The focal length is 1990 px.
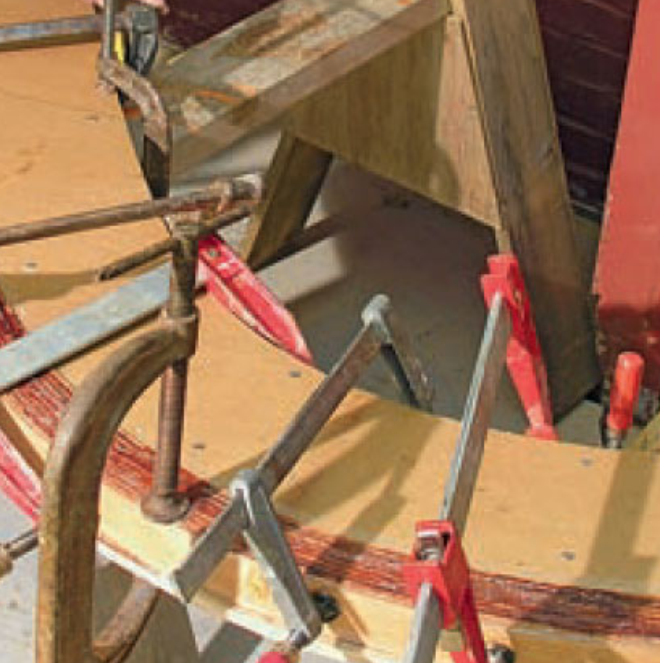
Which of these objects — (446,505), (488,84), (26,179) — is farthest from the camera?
(488,84)

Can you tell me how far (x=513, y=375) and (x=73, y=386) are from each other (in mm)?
822

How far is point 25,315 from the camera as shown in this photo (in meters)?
3.17

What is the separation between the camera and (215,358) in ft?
10.2

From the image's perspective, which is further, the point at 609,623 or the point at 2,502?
the point at 2,502

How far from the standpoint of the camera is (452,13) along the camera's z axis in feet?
13.7

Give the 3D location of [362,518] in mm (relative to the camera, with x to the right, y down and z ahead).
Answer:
(46, 265, 2838)

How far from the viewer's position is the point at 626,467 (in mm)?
2973

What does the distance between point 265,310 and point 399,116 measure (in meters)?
1.24

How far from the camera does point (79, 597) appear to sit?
2553 millimetres

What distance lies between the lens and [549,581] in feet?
9.11

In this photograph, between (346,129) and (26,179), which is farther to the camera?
(346,129)

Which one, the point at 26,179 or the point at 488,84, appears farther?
the point at 488,84

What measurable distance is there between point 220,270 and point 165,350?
74 cm

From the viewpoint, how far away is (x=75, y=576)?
2.53m

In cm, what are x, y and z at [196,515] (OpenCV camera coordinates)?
(-19, 26, 282)

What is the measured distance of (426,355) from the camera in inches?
191

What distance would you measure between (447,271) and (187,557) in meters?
2.70

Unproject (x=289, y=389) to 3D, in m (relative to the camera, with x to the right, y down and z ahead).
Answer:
(-0.06, 0.09, 3.04)

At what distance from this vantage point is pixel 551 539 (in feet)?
9.31

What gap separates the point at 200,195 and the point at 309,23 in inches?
47.7

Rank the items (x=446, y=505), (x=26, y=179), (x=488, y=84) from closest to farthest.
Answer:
(x=446, y=505) → (x=26, y=179) → (x=488, y=84)

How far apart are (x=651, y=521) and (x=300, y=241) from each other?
8.02 feet
